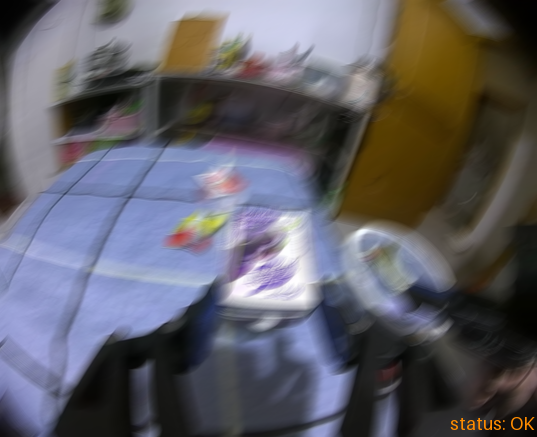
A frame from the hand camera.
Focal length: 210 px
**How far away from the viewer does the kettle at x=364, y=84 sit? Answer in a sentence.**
The distance from the camera to the kettle at x=364, y=84 is 0.676 metres.

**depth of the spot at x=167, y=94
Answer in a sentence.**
The spot at x=167, y=94 appears at a camera distance of 0.879 metres.

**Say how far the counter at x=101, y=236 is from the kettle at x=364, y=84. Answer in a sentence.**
Between the counter at x=101, y=236 and the kettle at x=364, y=84, the distance is 1.046 metres.

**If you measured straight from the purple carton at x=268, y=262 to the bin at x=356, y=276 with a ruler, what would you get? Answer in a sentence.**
From the purple carton at x=268, y=262 to the bin at x=356, y=276 it is 0.188 metres.

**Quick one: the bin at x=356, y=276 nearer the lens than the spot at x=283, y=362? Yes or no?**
No.

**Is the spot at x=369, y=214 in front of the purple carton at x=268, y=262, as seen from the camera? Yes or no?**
No.

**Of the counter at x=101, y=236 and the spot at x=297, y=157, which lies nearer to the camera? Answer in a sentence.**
Of the counter at x=101, y=236 and the spot at x=297, y=157, the lower depth value goes to the counter at x=101, y=236.

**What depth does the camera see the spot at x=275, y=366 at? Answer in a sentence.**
Relative to the camera, the spot at x=275, y=366 sits at a depth of 0.154 metres.

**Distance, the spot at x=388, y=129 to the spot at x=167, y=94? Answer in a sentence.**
The spot at x=167, y=94 lies at a distance from the spot at x=388, y=129 of about 1.260 metres.

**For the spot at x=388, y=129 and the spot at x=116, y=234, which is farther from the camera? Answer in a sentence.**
Measured from the camera, the farther of the spot at x=388, y=129 and the spot at x=116, y=234 is the spot at x=388, y=129.

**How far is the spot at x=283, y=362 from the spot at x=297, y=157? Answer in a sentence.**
The direct distance between the spot at x=283, y=362 and the spot at x=297, y=157 works out to 1.104 metres.

